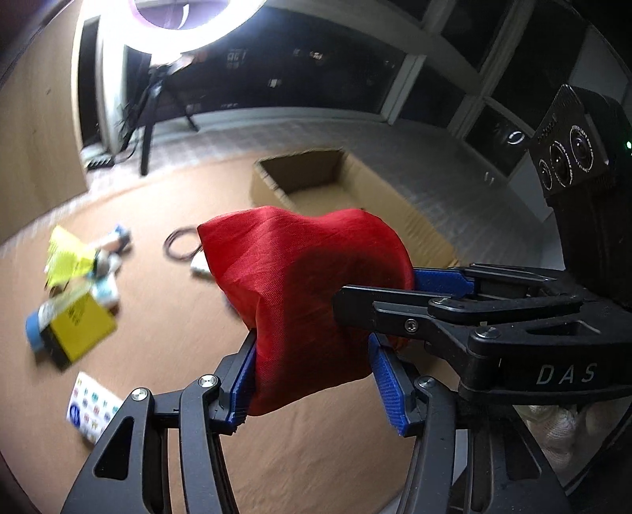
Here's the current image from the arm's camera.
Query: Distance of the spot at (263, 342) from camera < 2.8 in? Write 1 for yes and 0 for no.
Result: 0
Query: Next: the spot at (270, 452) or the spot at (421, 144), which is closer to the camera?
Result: spot at (270, 452)
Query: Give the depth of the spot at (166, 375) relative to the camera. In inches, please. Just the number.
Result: 7.2
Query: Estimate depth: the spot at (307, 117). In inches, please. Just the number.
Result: 24.3
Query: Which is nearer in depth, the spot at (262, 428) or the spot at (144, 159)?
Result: spot at (262, 428)
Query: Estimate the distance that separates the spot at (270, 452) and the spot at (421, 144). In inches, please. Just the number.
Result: 38.3
